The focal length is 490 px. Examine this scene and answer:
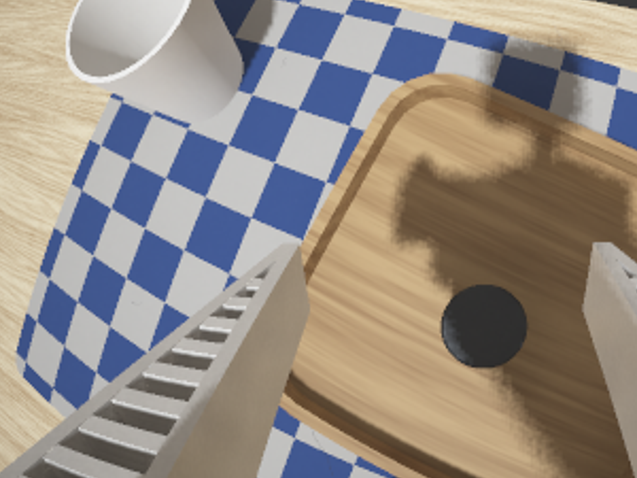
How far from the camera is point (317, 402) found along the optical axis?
0.239 m

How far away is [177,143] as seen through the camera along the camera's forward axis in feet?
0.957

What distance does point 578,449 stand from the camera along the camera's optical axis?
0.644 feet

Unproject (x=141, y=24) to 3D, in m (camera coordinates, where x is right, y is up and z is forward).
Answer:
(-0.112, 0.120, 0.267)

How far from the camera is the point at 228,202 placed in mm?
274

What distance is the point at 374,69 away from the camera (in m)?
0.258

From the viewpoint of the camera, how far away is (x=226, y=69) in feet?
0.855

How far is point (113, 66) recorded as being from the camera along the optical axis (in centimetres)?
25.6

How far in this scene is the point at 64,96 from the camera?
0.336 metres

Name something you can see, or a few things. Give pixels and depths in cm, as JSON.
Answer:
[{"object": "tray", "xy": [523, 230], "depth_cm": 21.9}, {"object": "cup", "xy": [136, 22], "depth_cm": 26.4}, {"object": "cylinder", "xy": [483, 326], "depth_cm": 19.0}]

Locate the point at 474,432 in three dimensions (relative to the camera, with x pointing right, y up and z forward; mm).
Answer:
(67, -93, 213)
